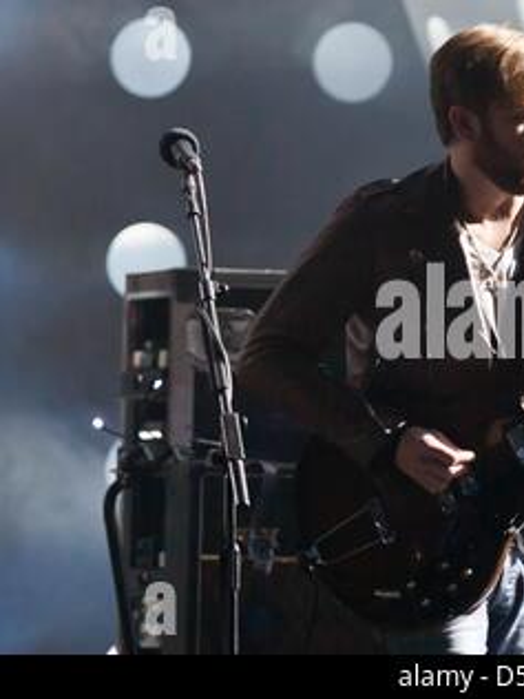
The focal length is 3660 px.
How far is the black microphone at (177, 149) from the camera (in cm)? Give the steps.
Edges: (180, 127), (180, 171)
Actual size across the view ≈ 9.0 cm
Size in pixels = 171 - 127 = 44 px
Distance from the camera = focal length * actual size / size in pixels = 3660 * 9.0 / 44 = 748.6 cm
